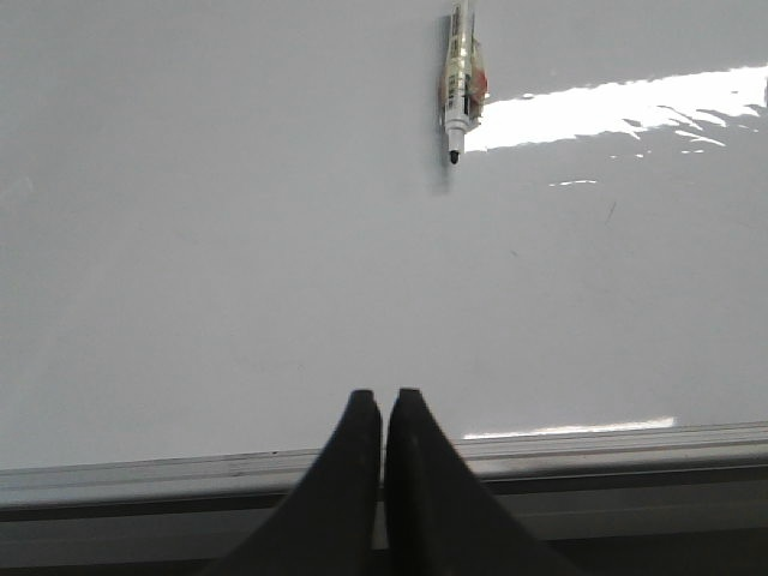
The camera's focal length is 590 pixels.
forward distance from fingertips along the approach axis to the marker: 27.9 cm
forward distance from fingertips along the approach axis to the rail: 15.7 cm
forward distance from fingertips along the approach axis to the whiteboard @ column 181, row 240: 24.9 cm
the rail alignment move from the gripper's centerline: right by 11.4 cm / down by 12.6 cm
the marker horizontal side vs hand: right
